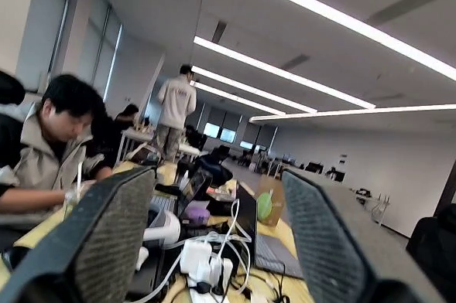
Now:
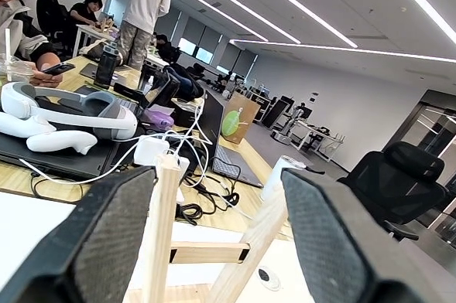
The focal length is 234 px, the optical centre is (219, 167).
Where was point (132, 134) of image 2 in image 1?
[176, 239]
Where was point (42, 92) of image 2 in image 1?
hidden
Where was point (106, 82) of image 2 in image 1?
hidden
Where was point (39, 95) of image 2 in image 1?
hidden
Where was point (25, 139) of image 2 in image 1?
hidden
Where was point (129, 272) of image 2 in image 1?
on the gripper
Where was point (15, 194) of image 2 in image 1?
out of view
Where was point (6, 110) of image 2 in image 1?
hidden
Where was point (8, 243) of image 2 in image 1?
out of view
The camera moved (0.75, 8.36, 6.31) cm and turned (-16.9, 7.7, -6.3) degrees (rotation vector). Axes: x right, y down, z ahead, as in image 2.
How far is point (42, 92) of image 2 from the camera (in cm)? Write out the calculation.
In image 1: hidden, so can't triangulate
Depth by eye ≈ 63.6 cm
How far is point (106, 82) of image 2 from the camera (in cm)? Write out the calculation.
In image 1: hidden, so can't triangulate
Depth by eye ≈ 118.8 cm
